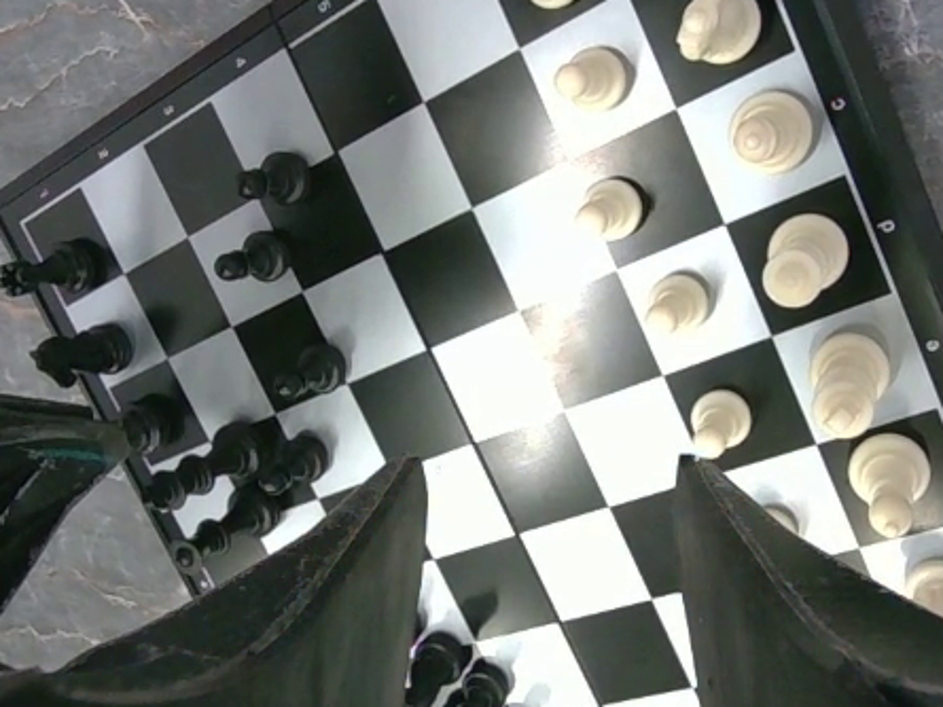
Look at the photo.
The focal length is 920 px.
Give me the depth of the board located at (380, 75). 254 mm
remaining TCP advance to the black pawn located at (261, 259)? 120 mm
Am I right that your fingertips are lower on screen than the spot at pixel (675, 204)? Yes
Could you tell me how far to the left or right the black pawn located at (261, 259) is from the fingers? Left 87 mm
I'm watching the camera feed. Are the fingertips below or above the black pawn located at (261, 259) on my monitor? Below
